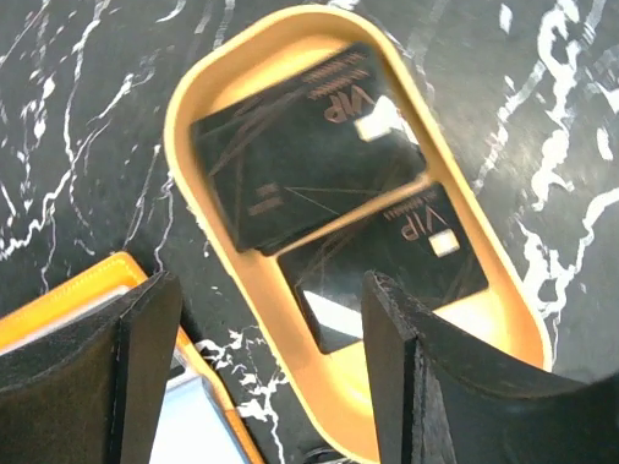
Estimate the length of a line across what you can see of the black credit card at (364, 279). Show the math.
Real size ~ 8.4 cm
Edges: (301, 308), (465, 234)
Size in pixels = sqrt((465 - 301)**2 + (308 - 234)**2) = 180 px
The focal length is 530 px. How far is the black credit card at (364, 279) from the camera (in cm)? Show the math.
Distance = focal length * real size / size in pixels = 530 * 8.4 / 180 = 24.7 cm
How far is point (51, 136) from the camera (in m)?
0.282
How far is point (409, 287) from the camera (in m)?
0.245
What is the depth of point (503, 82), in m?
0.233
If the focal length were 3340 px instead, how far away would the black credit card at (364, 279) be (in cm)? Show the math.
Distance = focal length * real size / size in pixels = 3340 * 8.4 / 180 = 155.9 cm
